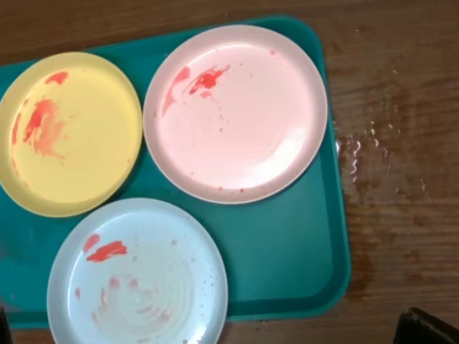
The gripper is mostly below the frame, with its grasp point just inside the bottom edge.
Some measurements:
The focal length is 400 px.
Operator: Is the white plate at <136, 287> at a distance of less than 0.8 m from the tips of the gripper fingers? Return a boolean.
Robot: True
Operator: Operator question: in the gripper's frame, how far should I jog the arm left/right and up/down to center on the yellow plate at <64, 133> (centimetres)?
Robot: Left 15.7 cm / down 7.0 cm.
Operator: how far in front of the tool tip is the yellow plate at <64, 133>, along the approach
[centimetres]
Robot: 36.5 cm.
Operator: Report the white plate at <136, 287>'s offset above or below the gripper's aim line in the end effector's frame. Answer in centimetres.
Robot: Down 19.7 cm.
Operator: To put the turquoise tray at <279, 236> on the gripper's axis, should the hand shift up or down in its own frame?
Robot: Down.
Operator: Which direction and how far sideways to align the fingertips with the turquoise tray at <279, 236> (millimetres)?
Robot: Right 77 mm.
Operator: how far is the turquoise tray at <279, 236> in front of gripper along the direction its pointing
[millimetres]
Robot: 267 mm.
